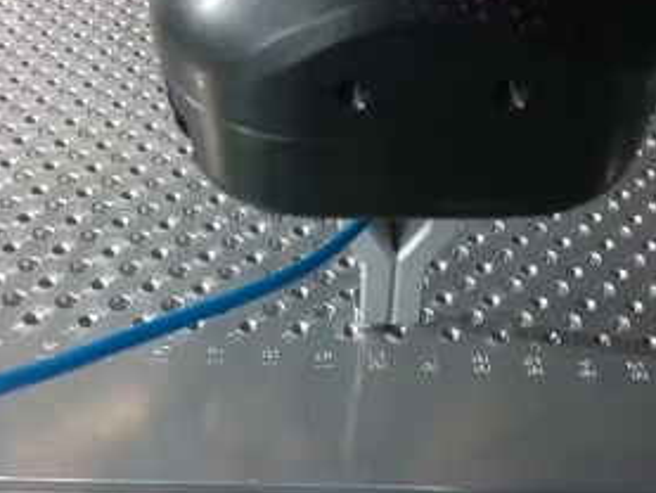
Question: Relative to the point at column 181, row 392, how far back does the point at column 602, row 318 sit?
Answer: Around 4.2 cm, I think.

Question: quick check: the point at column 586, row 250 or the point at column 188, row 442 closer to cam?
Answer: The point at column 188, row 442.

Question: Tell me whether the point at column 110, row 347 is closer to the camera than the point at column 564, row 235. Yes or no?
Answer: yes

